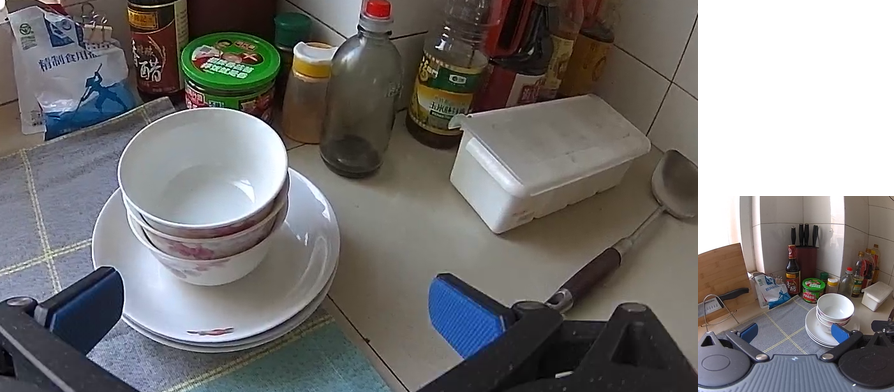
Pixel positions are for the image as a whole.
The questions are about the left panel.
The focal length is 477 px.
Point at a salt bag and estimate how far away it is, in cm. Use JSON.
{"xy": [71, 72], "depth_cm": 48.0}
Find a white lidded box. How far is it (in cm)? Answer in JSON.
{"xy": [549, 162], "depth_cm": 38.7}
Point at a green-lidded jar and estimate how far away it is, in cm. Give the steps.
Pixel: (230, 72)
Endpoints: (181, 65), (275, 81)
Apparent span = sqrt((275 - 181)^2 + (81 - 65)^2) = 95 px
Real span ≈ 9.7 cm
Depth = focal length * real span / apparent span = 477 * 9.7 / 95 = 48.7 cm
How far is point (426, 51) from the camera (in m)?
0.468
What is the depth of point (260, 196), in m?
0.325
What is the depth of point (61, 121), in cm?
48.1
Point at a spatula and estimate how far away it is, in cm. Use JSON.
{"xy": [677, 187], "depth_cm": 46.1}
